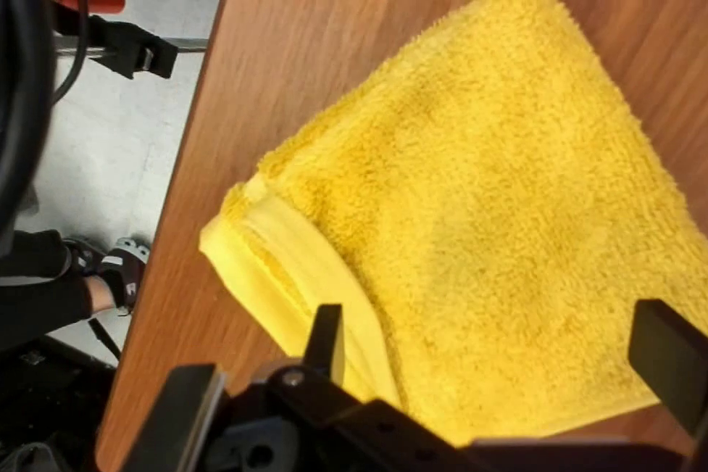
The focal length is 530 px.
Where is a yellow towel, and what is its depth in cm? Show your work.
Pixel: (507, 209)
Edges: (357, 87), (573, 429)
Span in the image = √((573 - 357)² + (429 - 87)²) = 404 px
Actual span ≈ 17.7 cm
Depth = focal length · actual span / span in the image = 530 · 17.7 / 404 = 23.2 cm
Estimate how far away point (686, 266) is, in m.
0.212
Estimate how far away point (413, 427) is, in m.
0.092
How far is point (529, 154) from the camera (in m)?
0.208
